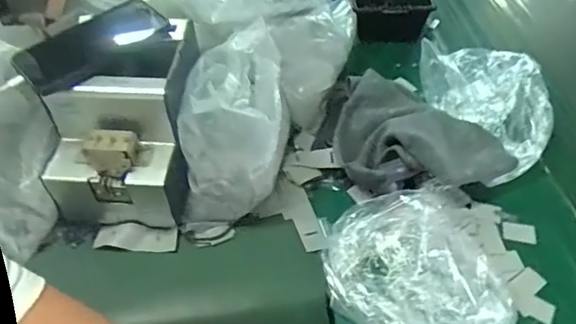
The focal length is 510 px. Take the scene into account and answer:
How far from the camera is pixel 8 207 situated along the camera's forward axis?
1.738 ft

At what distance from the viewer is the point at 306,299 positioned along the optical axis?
0.516 metres

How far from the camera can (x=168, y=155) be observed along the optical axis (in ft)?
1.710

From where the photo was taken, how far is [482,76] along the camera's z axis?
2.186 ft

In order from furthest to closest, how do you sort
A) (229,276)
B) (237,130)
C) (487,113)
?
(487,113), (229,276), (237,130)

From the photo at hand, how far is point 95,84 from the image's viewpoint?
0.493 m

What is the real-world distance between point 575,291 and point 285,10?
452 millimetres

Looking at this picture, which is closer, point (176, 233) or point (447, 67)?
point (176, 233)

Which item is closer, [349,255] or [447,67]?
[349,255]

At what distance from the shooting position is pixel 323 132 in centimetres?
62.9

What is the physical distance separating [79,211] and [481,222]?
43.3cm

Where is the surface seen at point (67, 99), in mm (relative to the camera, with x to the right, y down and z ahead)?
(-214, -60, 493)

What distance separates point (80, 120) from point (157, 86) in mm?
90

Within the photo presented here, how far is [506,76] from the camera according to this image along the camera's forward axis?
24.95 inches

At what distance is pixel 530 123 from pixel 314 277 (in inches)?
11.88

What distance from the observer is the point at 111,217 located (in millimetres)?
539

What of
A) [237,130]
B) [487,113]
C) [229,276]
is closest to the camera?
[237,130]

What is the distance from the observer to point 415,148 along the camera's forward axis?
55.7 cm

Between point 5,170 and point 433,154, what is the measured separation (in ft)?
1.495

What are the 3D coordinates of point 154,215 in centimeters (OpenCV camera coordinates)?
(-14.0, 5.7, 53.9)

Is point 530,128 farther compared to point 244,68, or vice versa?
point 530,128

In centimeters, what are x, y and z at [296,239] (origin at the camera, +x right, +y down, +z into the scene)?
(0.8, 8.1, 54.0)

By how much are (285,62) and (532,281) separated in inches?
14.53
